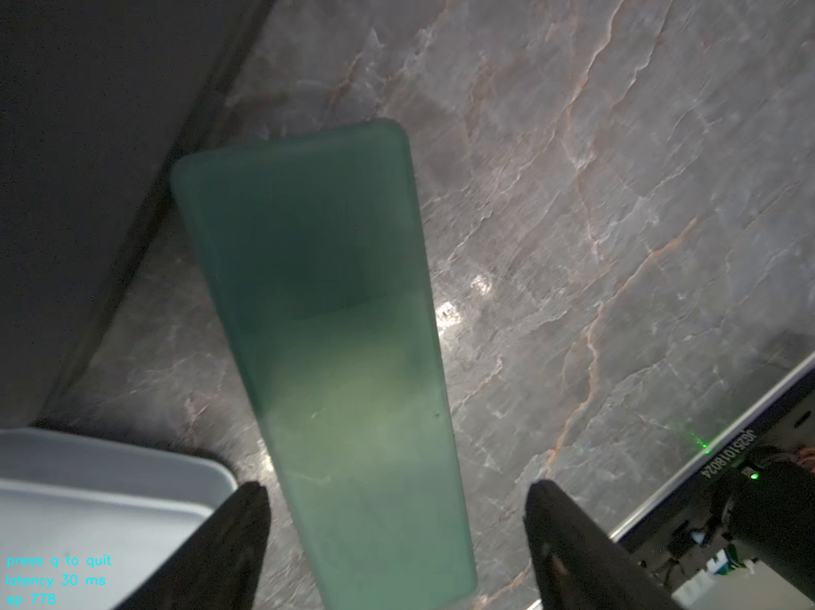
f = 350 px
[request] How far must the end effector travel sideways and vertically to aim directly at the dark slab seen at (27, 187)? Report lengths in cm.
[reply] Left: 9.6 cm, up: 7.3 cm
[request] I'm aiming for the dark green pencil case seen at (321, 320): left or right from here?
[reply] Left
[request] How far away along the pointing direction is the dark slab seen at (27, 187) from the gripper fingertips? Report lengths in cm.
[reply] 3.2 cm
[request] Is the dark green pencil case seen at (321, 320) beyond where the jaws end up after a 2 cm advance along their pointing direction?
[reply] Yes
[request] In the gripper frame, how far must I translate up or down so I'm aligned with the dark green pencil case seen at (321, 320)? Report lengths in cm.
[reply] Up: 3.2 cm
